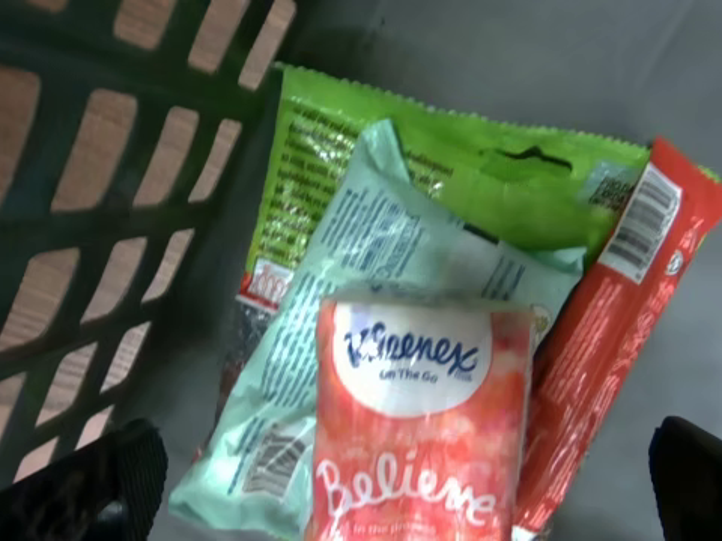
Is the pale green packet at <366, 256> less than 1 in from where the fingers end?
no
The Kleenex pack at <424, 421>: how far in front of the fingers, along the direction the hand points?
1.0 cm
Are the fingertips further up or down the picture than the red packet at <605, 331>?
down
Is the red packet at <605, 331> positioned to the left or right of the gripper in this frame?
right
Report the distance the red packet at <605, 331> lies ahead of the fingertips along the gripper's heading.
4.9 cm
